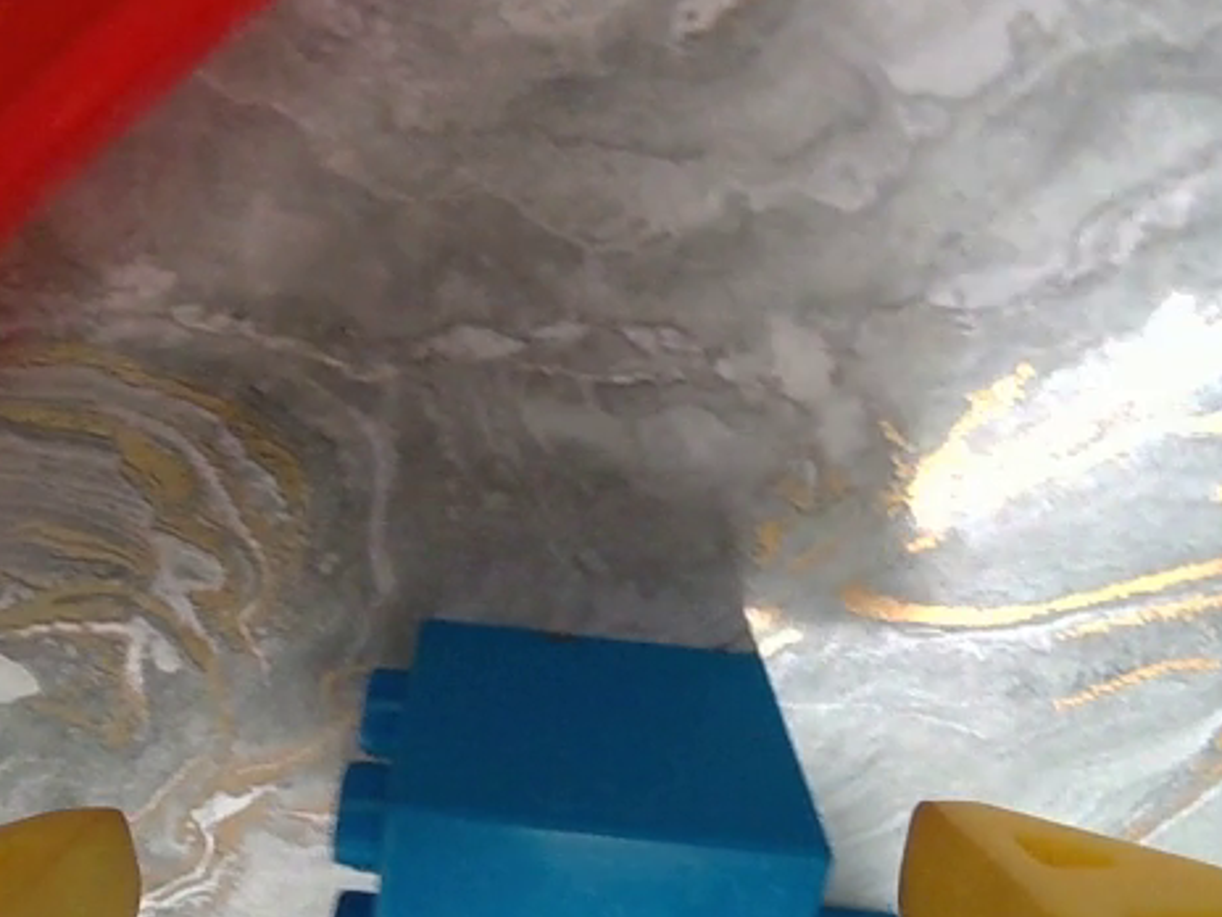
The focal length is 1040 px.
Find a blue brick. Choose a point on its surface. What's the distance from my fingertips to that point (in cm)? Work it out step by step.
Where the fingertips would meet: at (514, 864), depth ~ 9.3 cm
Blue brick: at (580, 884), depth ~ 8.8 cm
Forward = object depth - fingertip depth = 8.8 - 9.3 = -0.5 cm
Right of the fingertips ~ 0.6 cm
Down from the fingertips ~ 0.0 cm
Distance = sqrt(forward**2 + right**2 + down**2) = sqrt((-0.5)**2 + 0.6**2 + 0.0**2) = 0.8 cm
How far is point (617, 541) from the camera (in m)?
0.111
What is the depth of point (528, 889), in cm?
8.8
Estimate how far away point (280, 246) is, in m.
0.100
